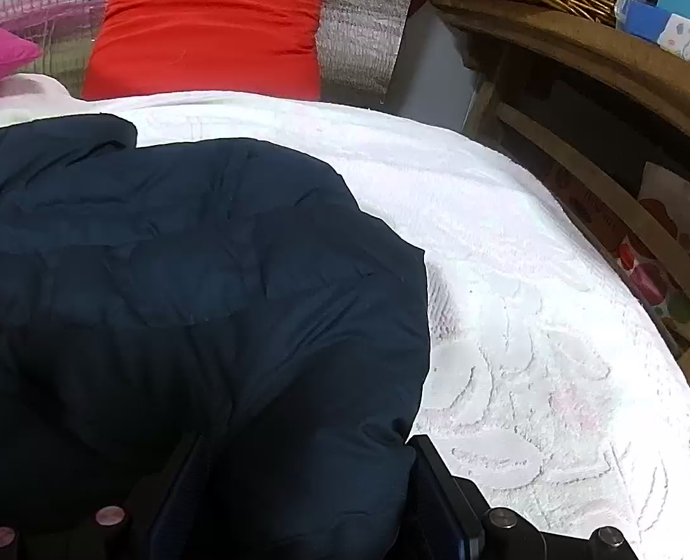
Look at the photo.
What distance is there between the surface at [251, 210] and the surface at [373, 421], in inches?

~5.0 in

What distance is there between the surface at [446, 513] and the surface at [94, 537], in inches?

~3.0 in

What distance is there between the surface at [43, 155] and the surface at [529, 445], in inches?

~12.9 in

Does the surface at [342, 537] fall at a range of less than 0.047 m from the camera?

no

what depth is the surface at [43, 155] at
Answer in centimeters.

~18.5 cm

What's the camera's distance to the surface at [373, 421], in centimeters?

~10.3 cm

